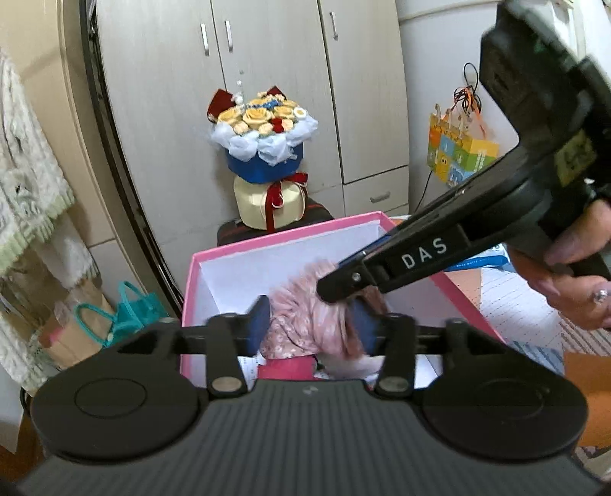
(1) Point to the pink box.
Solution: 283,237
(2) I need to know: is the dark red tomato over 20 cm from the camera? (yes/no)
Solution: This photo doesn't show any dark red tomato.
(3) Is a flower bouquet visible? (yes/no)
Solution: Yes
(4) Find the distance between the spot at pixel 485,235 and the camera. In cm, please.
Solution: 8.2 cm
